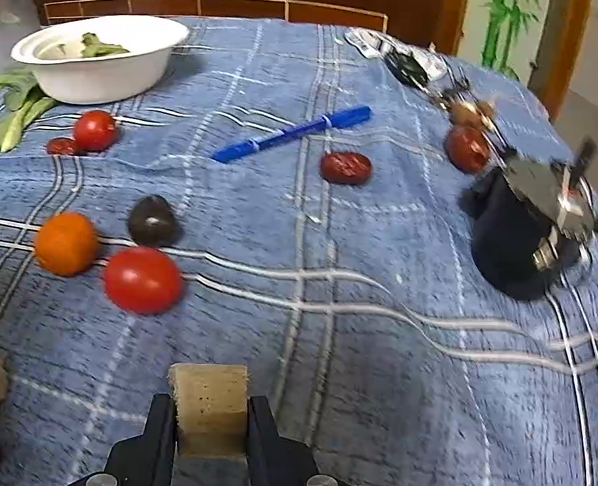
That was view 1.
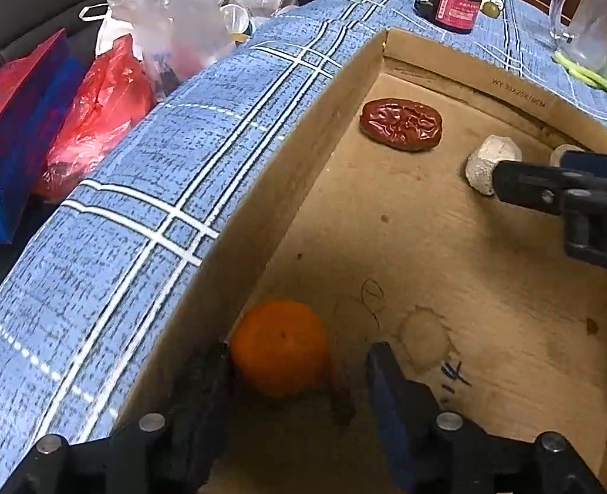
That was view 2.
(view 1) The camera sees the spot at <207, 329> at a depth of 16.1 centimeters.
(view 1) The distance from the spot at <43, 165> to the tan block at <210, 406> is 20.4 centimeters.
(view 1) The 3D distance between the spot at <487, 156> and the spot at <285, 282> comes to 17.9 centimeters.
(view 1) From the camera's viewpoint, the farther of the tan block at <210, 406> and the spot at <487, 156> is the spot at <487, 156>.
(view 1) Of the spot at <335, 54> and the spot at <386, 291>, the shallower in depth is the spot at <386, 291>.
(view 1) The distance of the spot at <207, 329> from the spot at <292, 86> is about 24.2 centimeters.
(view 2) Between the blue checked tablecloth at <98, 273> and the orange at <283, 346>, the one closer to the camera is the orange.
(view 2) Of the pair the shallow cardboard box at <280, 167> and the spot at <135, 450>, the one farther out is the shallow cardboard box at <280, 167>.
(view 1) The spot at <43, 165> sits 21.7 centimeters from the camera.
